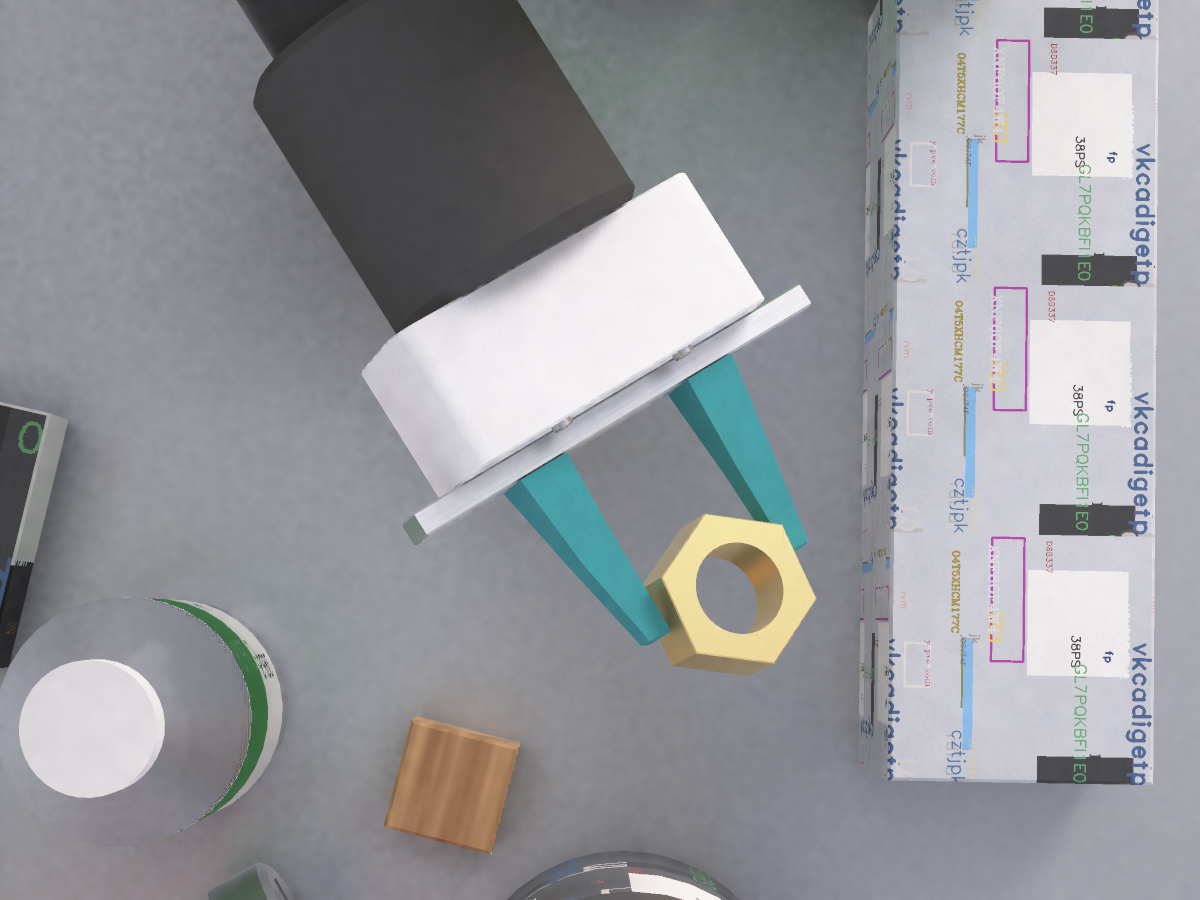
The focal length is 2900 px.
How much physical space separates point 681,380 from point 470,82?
0.275ft

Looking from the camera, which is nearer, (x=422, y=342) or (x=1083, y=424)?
(x=422, y=342)

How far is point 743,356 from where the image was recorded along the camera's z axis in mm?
786

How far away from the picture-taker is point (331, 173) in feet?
2.10

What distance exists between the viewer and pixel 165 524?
782mm

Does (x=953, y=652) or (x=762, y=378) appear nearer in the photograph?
(x=953, y=652)

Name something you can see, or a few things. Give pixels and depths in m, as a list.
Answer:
- nut [768, 578]: 0.658 m

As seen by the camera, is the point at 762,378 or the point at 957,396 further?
the point at 762,378

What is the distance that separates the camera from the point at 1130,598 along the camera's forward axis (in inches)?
27.84

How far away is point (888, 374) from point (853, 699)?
4.14 inches

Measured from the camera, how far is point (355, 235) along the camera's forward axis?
25.38 inches

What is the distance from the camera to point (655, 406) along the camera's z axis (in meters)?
0.79

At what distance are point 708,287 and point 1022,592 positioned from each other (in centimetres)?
11.9

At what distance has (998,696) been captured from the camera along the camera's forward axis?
70.5 centimetres

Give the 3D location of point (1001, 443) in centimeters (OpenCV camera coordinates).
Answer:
(9.8, -0.2, 70.9)

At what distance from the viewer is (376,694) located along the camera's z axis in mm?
780

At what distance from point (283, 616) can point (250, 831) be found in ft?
0.19

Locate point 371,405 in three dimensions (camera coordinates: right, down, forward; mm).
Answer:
(-62, -12, 785)
